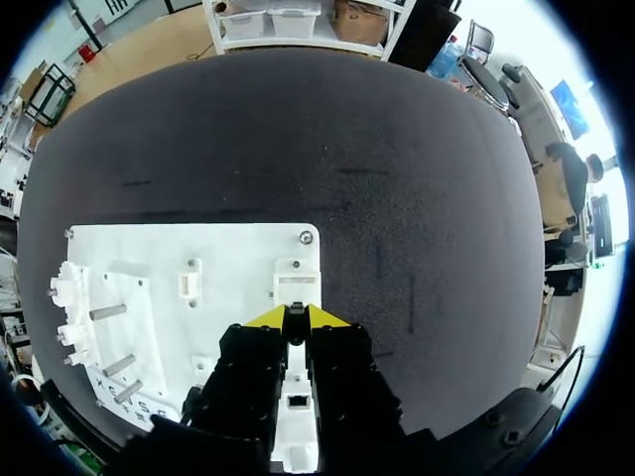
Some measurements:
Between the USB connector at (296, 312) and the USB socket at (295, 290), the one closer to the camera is the USB connector.
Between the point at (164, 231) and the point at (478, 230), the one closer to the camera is the point at (164, 231).
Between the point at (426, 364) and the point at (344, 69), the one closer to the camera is the point at (426, 364).
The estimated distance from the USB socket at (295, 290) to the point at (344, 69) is 237 millimeters.
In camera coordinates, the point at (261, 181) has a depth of 161 millimeters.
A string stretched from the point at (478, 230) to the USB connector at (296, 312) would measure 214 millimeters.
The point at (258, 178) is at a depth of 161 millimeters.
